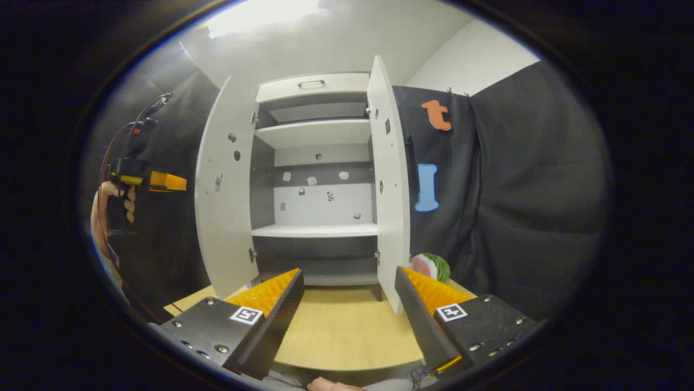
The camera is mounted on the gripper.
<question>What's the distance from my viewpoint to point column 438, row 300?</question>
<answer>85 mm</answer>
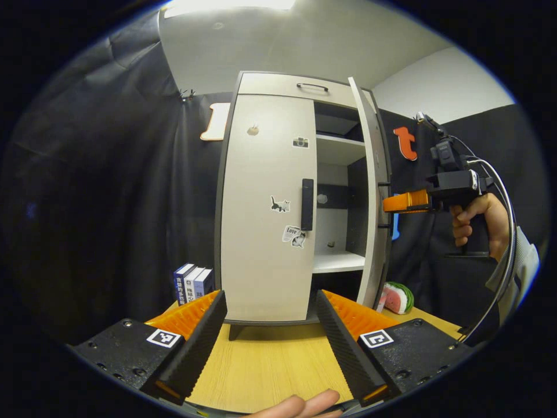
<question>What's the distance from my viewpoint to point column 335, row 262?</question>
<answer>587 mm</answer>
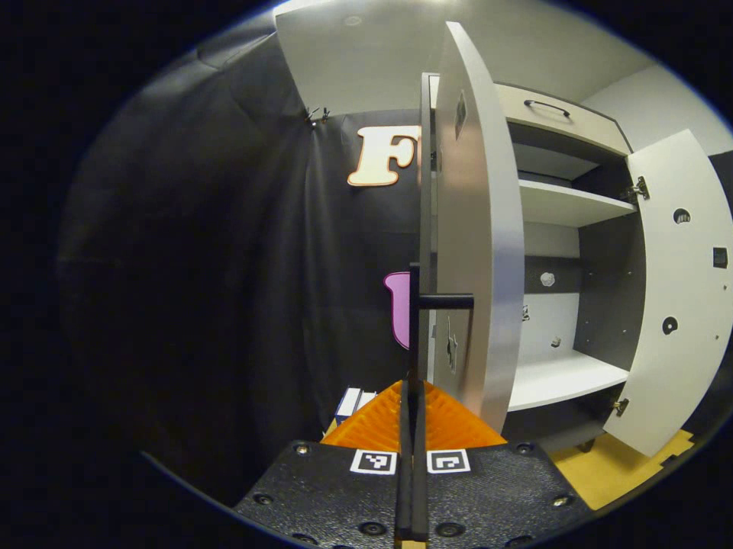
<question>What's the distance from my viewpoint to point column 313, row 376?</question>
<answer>780 mm</answer>
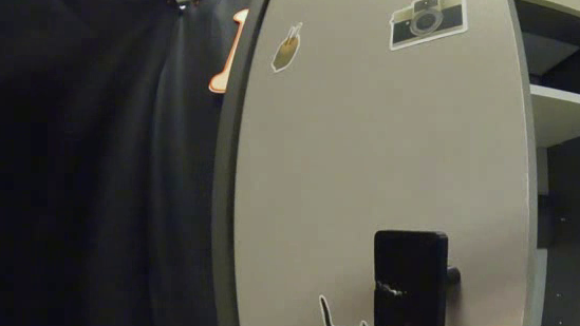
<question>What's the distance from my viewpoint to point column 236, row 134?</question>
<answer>308 mm</answer>
